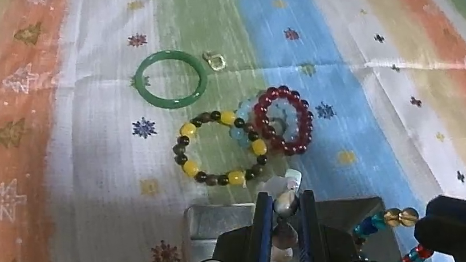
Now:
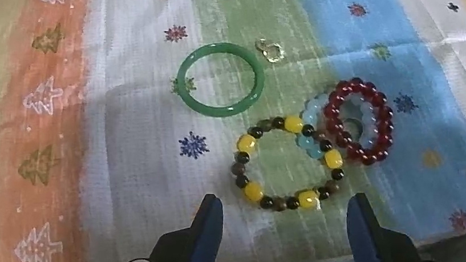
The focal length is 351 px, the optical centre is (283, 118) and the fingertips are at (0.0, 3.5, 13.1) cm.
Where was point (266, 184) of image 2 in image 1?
[202, 163]
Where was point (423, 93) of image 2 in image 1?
[342, 105]
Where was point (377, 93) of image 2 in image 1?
[300, 100]
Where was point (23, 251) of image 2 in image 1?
out of view
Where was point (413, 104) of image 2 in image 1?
[332, 112]
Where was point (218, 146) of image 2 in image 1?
[164, 131]
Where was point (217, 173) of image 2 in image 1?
[161, 151]
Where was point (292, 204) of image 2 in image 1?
[222, 181]
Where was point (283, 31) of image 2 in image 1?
[227, 46]
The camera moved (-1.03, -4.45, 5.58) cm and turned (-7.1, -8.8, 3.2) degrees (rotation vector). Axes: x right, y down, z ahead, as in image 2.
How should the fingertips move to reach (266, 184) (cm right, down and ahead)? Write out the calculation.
Match in image 1: (202, 163)
Lens distortion: small
With the camera's turn undone = (202, 163) rotated by (7.1, 8.8, -3.2) degrees = (259, 122)
Parallax in y = 122 - 184 = -62 px
Pixels from centre = 122 - 118 = 4 px
Depth = (focal length · move down - pixels from centre · move ahead) / parallax = (351 · (-4.45) - 4 · 5.58) / (-62) = (-1561.95 - 22.32) / (-62) = -1584.27 / (-62) = 25.6 cm
Right of the camera = (x - centre x) · depth / focal length = (266 - 283) · 25.6 / 351 = -1.2 cm
Down from the camera = (y - centre y) · depth / focal length = (184 - 118) · 25.6 / 351 = 4.8 cm
From the fingertips = (right, down, depth) - fingertips = (-1.2, 4.8, 25.6) - (0.0, 3.5, 13.1) = (-1.2, 1.3, 12.5) cm
Between the fingers? no
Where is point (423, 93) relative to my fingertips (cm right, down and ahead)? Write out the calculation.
Match in image 1: (342, 105)
Lens distortion: small
With the camera's turn undone = (342, 105) rotated by (7.1, 8.8, -3.2) degrees = (398, 55)
Parallax in y = 55 - 93 = -38 px
Pixels from centre = 55 - 118 = -63 px
Depth = (focal length · move down - pixels from centre · move ahead) / parallax = (351 · (-4.45) - (-63) · 5.58) / (-38) = (-1561.95 - (-351.54)) / (-38) = -1210.41 / (-38) = 31.9 cm
Right of the camera ≈ 13.4 cm
Down from the camera ≈ -2.4 cm
From the fingertips = (right, down, depth) - fingertips = (13.4, -2.4, 31.9) - (0.0, 3.5, 13.1) = (13.4, -5.9, 18.8) cm
Between the fingers? no
